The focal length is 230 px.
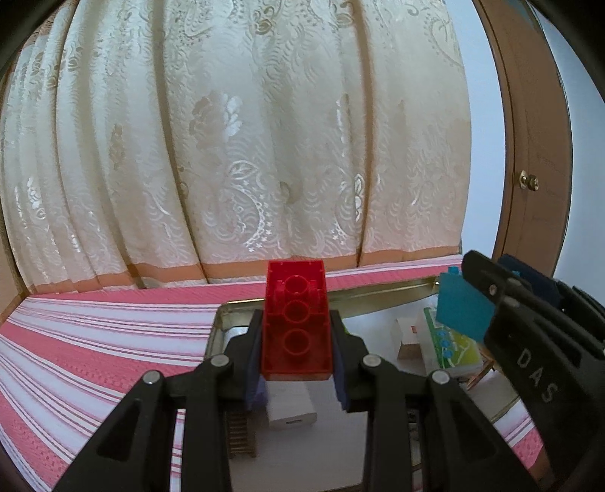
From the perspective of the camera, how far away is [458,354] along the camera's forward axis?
0.494 ft

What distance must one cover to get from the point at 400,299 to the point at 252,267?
0.238 meters

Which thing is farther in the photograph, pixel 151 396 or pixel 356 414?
pixel 356 414

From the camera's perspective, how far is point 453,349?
15.5cm

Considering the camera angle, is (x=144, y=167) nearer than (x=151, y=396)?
No

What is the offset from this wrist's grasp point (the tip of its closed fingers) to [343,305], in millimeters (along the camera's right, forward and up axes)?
(56, 138, -22)

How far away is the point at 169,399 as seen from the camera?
0.203 ft

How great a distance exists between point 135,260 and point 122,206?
0.348ft

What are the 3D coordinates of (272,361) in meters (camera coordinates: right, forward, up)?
(-0.010, 0.095, -0.045)

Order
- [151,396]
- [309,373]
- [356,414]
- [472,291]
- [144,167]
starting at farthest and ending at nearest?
[144,167] > [356,414] > [472,291] > [309,373] > [151,396]

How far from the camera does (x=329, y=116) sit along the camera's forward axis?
0.281m

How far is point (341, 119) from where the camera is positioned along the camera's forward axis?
282 millimetres

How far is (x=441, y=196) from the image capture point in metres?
0.358

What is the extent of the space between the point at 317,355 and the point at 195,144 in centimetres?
32.2

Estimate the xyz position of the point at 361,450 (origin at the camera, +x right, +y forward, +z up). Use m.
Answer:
(0.051, 0.128, -0.148)

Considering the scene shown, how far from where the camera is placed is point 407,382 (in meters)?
0.068

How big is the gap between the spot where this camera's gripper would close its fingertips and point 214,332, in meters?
0.114

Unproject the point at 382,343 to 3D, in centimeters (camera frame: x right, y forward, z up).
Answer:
(9.6, 23.3, -9.4)

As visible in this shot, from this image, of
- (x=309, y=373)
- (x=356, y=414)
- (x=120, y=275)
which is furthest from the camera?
(x=120, y=275)

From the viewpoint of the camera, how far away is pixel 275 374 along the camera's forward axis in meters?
0.092

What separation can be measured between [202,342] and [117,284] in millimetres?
259

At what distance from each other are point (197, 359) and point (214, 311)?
90mm

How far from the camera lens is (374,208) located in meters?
0.348

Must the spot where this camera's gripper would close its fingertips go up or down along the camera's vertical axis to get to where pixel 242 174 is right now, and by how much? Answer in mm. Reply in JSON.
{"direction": "up", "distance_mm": 154}

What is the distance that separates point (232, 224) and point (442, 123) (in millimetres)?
394

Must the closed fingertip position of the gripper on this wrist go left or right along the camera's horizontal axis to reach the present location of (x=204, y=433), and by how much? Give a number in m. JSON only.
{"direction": "left", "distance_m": 0.024}
